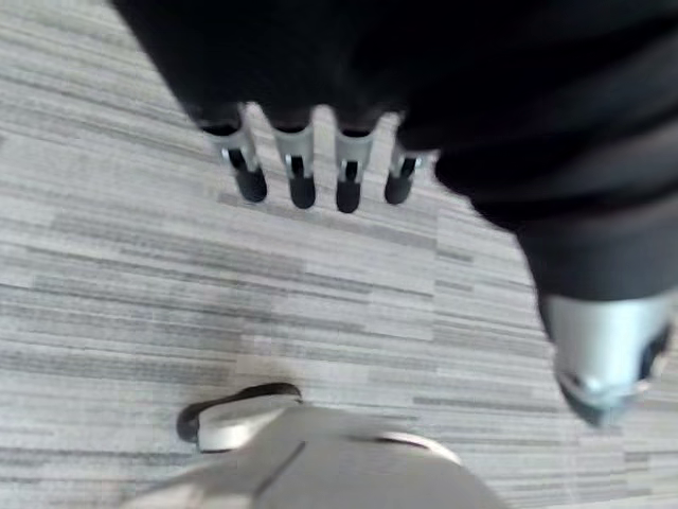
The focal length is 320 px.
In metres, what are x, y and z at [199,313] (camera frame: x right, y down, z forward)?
(-0.256, 0.083, 0.551)

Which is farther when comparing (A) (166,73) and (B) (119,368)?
(B) (119,368)

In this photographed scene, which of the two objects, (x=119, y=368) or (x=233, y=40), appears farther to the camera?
(x=119, y=368)

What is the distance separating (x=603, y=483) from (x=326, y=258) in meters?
0.905

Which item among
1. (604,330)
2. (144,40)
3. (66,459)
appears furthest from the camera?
(66,459)

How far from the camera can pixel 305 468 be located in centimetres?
24.3

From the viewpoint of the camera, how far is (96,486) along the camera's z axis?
1.518 feet

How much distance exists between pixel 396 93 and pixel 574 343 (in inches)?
6.76

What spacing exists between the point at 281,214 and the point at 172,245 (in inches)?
7.95

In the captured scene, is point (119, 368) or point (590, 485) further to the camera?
point (590, 485)

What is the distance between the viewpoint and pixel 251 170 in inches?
5.35

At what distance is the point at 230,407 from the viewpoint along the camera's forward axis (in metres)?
0.521

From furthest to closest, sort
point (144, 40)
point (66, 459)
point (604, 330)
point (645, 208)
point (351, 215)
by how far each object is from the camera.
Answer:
1. point (351, 215)
2. point (66, 459)
3. point (604, 330)
4. point (645, 208)
5. point (144, 40)

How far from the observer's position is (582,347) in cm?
17.3

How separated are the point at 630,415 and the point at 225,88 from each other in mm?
1235

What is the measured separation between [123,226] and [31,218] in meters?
0.126

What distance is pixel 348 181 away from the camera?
210 mm

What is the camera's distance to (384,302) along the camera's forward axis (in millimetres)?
680

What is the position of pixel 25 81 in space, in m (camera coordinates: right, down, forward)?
(-0.545, -0.312, 0.527)

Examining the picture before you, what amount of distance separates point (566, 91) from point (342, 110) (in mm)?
75

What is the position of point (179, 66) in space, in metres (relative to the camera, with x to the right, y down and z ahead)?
(-0.038, -0.045, 0.072)

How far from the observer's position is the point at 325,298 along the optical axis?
635 mm

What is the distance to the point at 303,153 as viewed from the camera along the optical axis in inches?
5.04
